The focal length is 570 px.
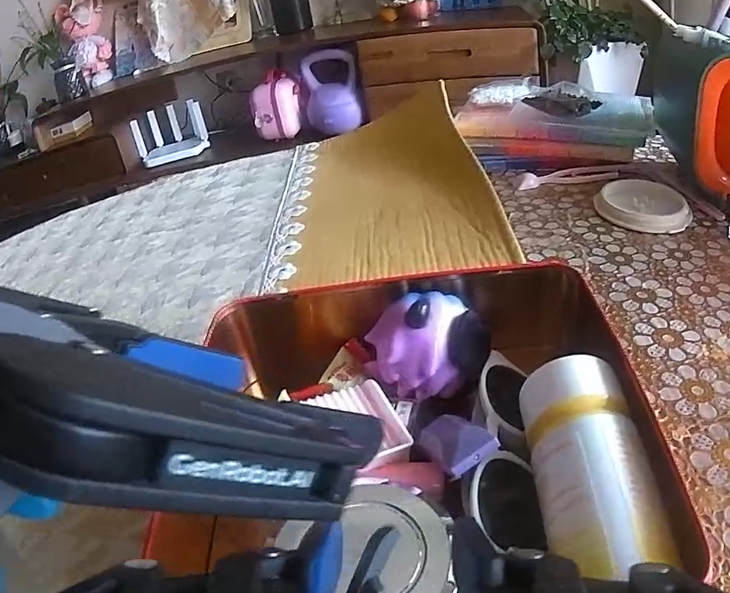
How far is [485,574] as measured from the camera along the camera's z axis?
88mm

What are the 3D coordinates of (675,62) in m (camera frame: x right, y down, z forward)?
(0.265, -0.219, 0.425)

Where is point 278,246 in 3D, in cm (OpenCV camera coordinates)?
(-7.0, -4.2, 46.8)

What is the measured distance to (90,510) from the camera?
0.267 meters

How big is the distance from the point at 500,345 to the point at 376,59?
145.1 cm

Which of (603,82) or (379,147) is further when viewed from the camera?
(603,82)

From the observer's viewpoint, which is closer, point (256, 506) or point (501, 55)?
point (256, 506)

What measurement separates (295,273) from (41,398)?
347 mm

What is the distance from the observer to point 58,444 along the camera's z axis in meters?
0.084

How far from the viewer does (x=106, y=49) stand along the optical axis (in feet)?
6.122

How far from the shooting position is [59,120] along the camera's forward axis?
1.817 metres

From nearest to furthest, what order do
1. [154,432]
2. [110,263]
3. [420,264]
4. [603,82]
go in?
[154,432] → [420,264] → [110,263] → [603,82]

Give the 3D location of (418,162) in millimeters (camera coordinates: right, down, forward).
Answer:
(50, -130, 546)

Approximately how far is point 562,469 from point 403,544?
0.062 meters

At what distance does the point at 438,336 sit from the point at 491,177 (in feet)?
1.034

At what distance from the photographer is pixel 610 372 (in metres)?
0.213

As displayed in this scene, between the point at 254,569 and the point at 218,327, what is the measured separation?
0.206 m

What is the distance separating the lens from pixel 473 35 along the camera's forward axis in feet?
4.866

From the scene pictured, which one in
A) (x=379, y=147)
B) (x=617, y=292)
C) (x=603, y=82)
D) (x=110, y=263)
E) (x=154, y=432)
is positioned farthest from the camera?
(x=603, y=82)

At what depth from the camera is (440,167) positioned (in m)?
0.521

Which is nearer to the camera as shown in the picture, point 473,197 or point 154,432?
point 154,432

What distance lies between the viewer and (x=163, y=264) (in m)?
0.485

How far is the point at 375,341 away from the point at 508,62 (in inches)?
57.64
